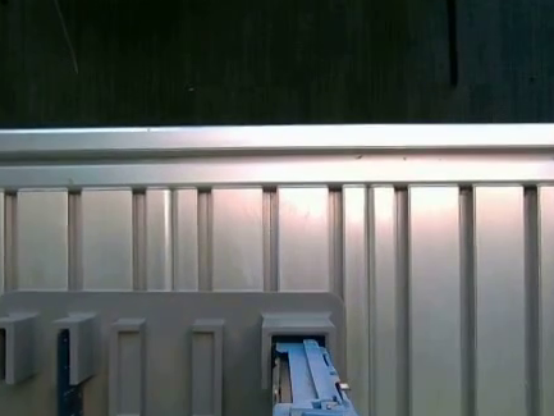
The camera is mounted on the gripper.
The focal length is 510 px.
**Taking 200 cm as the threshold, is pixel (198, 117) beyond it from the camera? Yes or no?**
No.

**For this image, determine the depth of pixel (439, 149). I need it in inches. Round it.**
Around 12 in.

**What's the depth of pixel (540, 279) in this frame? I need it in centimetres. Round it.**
30 cm, roughly.

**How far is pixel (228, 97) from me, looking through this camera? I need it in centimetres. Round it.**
Roughly 116 cm.

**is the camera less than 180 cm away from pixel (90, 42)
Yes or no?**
Yes.

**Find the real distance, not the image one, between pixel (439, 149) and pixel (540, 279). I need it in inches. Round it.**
I get 4 in.

